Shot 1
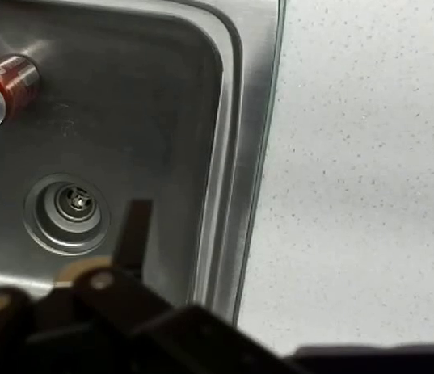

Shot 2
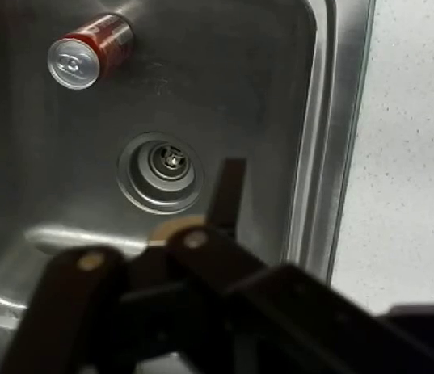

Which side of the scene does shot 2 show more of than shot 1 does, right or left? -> Left.
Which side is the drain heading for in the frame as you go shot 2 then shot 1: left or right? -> Left.
